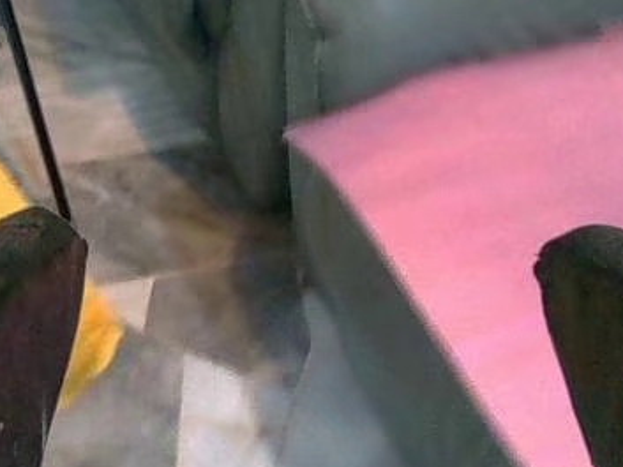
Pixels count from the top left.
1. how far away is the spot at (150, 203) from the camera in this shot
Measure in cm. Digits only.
112
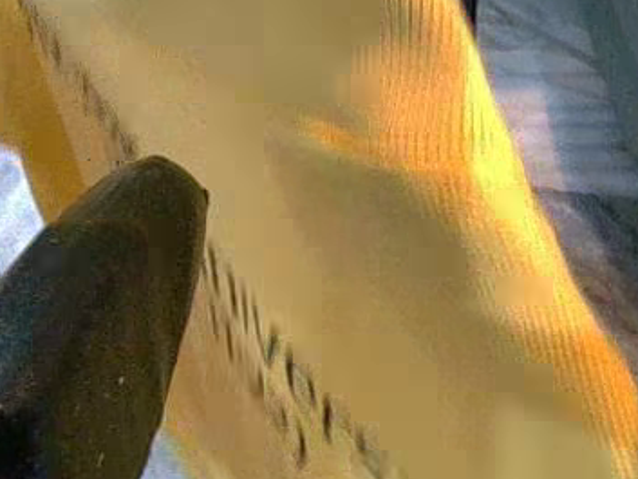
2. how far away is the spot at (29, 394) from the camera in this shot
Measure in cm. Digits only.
6
